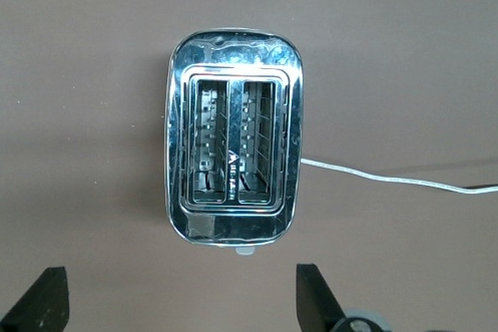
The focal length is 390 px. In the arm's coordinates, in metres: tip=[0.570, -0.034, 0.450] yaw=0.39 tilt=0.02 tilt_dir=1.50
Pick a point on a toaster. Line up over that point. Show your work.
Toaster: at (234, 148)
Spot straight below the gripper: (193, 159)
Error right in the image ≈ 0.047 m
Error up in the image ≈ 0.012 m
Image right, in the arm's axes = (cos(yaw), sin(yaw)) = (cos(0.39), sin(0.39)) = (0.925, 0.380)
Image up, in the arm's axes = (-sin(yaw), cos(yaw)) = (-0.380, 0.925)
Move = error right * image right + error up * image up = 0.047 * (0.925, 0.380) + 0.012 * (-0.380, 0.925) = (0.039, 0.029) m
Goal = tip + move = (0.570, -0.034) + (0.039, 0.029) = (0.609, -0.005) m
Length of the move = sqrt(0.039^2 + 0.029^2) = 0.049 m
Lined up before moving (within 0.02 m)? 0.049 >= 0.02, so no
